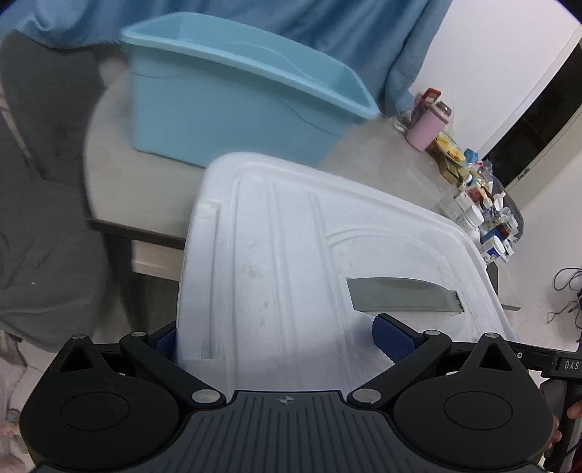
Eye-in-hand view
* **pink tumbler (x, y):** (x=426, y=129)
* **real distance point (x=398, y=213) to point (x=324, y=282) (mm):** 123
* **distance point (x=479, y=215) to the large white plastic lid @ (x=291, y=262) (mm):** 537
* **the light blue plastic bin @ (x=232, y=105) → point (x=465, y=297) length (mm):** 316
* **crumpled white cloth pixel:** Not in view.
